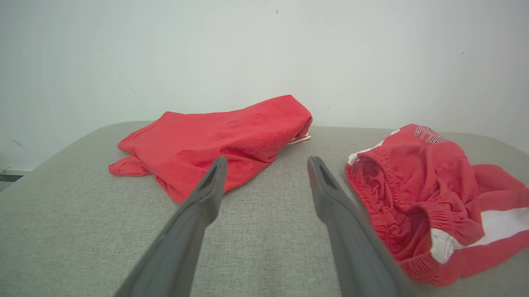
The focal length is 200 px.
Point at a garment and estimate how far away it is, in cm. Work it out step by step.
Position in the image: (186, 130)
Opposite edges: (108, 166), (307, 139)
Size in pixels = √((307 − 108)² + (166 − 139)²) = 201 px
Actual size ≈ 33.9 cm
Distance from the camera = focal length × actual size ÷ size in pixels = 200 × 33.9 ÷ 201 = 33.7 cm
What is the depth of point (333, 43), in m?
0.557
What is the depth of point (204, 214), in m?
0.080
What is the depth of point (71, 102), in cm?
61.4
